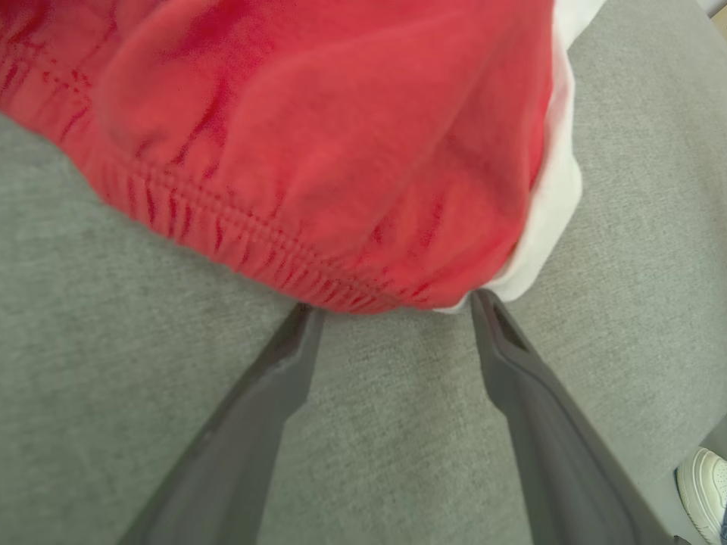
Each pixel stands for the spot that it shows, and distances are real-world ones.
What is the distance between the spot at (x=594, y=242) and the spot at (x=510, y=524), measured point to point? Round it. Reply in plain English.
They're about 4 inches apart.

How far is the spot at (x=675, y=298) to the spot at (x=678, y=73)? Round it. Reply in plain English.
7 inches or so.

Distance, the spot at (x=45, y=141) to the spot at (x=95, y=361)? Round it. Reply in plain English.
They're about 2 inches apart.

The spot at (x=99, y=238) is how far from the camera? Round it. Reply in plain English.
Approximately 3 inches.

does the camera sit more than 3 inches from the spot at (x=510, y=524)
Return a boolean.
true

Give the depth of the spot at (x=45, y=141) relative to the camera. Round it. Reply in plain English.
That's 3 inches.

